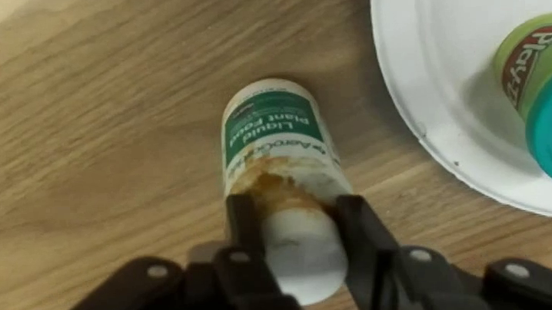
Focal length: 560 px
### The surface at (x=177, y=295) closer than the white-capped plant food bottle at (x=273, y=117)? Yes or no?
Yes.

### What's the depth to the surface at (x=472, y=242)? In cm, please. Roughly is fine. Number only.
29

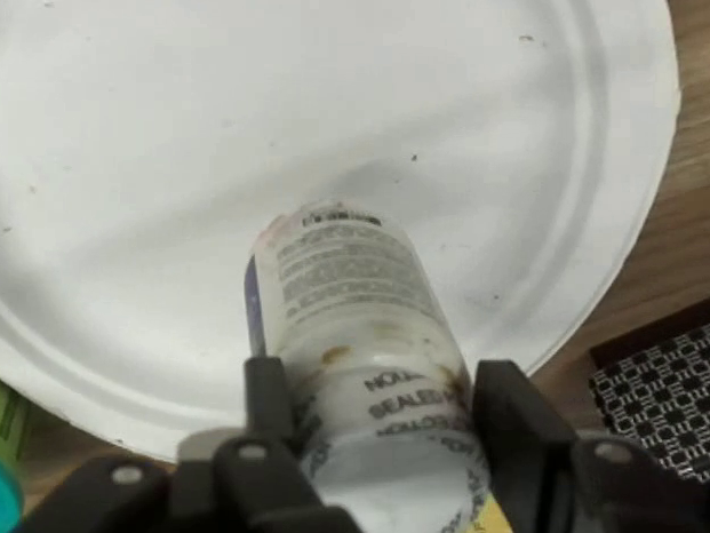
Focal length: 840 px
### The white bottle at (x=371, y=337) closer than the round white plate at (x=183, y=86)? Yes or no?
Yes.

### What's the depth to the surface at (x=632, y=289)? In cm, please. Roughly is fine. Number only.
28

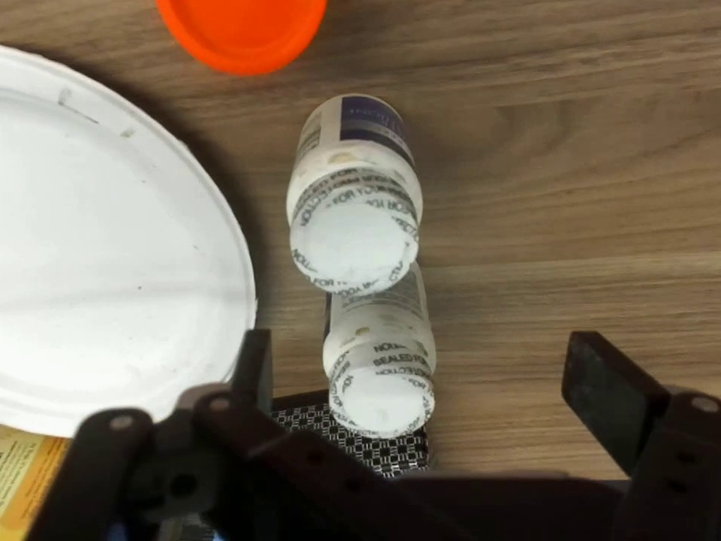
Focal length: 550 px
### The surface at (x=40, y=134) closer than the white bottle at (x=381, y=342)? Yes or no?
No.

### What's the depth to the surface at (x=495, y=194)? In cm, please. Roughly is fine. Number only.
25

